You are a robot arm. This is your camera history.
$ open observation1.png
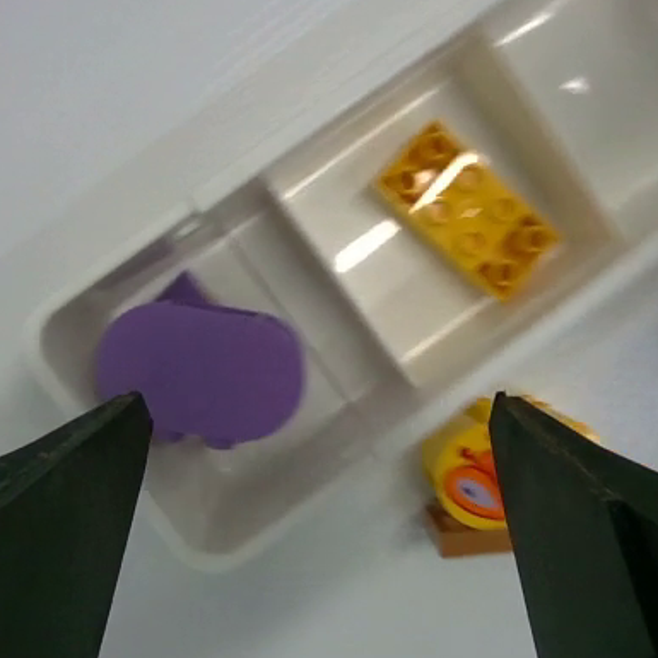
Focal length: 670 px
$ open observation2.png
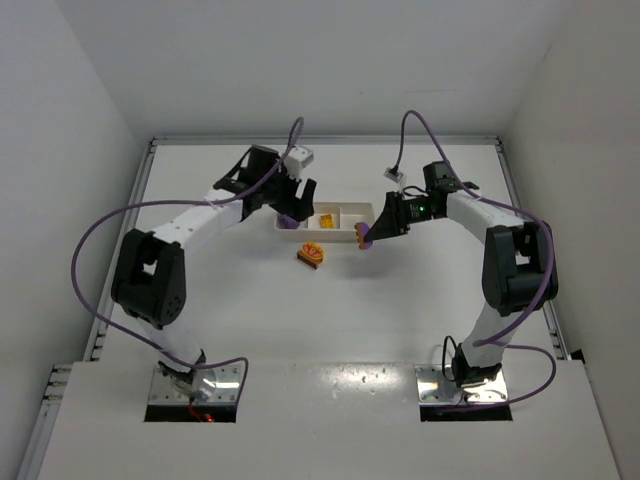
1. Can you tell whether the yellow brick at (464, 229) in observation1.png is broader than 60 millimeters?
No
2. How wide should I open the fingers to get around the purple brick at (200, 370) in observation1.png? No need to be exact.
Approx. 60 millimeters
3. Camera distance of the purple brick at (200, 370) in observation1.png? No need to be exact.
Approx. 199 millimeters
